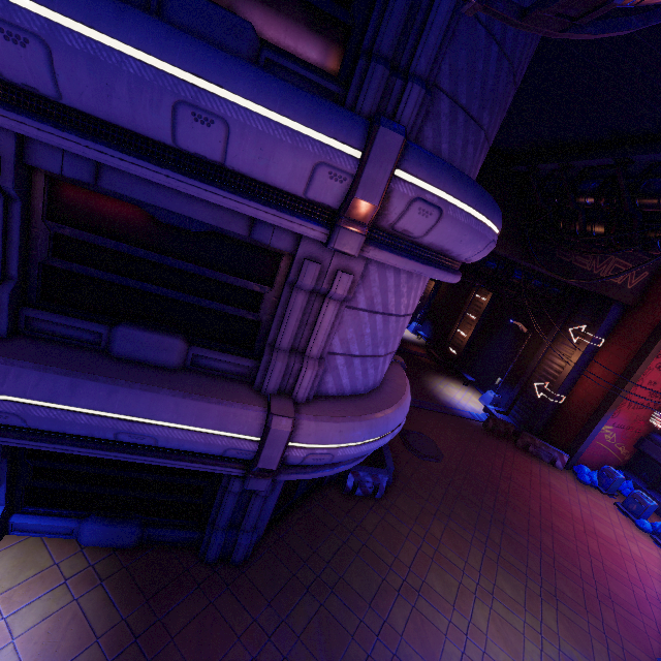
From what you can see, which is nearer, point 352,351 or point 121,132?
point 121,132

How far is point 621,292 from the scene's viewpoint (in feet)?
55.0

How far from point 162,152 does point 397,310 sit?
15.8 ft

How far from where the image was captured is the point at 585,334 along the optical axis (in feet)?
61.5

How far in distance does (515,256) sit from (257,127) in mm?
14398

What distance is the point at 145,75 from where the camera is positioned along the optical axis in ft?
11.7

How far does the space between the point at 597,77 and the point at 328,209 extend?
7.20m

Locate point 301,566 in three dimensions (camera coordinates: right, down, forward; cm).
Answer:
(-74, 594, 832)

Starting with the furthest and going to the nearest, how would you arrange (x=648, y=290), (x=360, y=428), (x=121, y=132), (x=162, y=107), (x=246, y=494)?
(x=648, y=290) → (x=246, y=494) → (x=360, y=428) → (x=121, y=132) → (x=162, y=107)

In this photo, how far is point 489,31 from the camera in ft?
16.5

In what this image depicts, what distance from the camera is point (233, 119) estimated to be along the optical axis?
12.7 feet

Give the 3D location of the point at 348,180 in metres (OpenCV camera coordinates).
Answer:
(0.24, -1.98, 4.36)

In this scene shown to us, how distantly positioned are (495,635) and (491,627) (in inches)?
7.0

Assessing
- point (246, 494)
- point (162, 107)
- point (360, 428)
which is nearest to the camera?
point (162, 107)

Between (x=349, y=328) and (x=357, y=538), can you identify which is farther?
(x=357, y=538)

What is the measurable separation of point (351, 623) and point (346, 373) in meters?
5.83

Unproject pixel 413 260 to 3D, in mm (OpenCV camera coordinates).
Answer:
(1392, -1168, 5535)

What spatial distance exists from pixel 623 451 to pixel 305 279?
2329 centimetres

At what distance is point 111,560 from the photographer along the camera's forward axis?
7027mm

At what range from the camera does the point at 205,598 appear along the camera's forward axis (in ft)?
23.0

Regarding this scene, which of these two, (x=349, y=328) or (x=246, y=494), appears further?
(x=246, y=494)

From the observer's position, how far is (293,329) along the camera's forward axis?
235 inches

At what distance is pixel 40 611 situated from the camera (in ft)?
19.5
